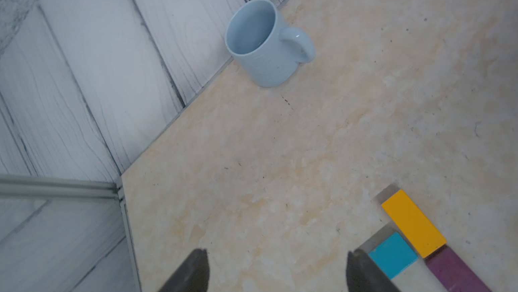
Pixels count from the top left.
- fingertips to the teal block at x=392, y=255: 13 cm to the right, 13 cm down, 9 cm forward
